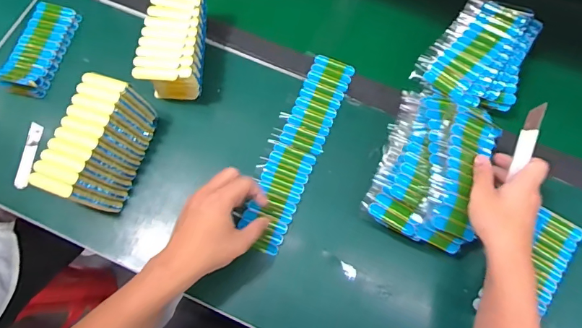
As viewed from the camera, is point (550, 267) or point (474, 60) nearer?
point (550, 267)

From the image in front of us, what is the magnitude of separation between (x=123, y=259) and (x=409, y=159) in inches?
16.03

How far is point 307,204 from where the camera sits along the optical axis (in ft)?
1.834

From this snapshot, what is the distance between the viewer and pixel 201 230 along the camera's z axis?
44.8 cm

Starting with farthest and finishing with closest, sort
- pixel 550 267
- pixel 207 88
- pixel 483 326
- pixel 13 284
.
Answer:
1. pixel 13 284
2. pixel 207 88
3. pixel 550 267
4. pixel 483 326

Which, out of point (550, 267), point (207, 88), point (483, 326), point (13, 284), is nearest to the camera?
point (483, 326)

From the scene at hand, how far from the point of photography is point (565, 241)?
20.43 inches

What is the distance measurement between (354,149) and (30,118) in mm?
477

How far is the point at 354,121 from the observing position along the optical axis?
60.1 cm

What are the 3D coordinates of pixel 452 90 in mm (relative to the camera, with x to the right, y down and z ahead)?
(227, -103, 574)

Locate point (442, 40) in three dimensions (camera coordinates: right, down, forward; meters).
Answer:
(0.226, -0.183, 0.607)

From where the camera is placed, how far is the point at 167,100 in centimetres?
60.7

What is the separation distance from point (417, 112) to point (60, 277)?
1.013 meters

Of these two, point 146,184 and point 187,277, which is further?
point 146,184

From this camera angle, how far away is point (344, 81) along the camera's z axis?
24.44 inches

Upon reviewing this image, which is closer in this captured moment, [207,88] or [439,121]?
[439,121]

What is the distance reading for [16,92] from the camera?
0.600m

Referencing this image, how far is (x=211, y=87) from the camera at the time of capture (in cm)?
62.7

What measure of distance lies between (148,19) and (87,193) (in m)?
0.252

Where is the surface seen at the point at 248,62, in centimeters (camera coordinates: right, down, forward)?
(-6.6, -15.8, 63.6)

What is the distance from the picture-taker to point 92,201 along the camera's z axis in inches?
20.18

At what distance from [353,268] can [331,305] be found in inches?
2.21

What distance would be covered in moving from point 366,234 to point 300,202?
0.324 ft
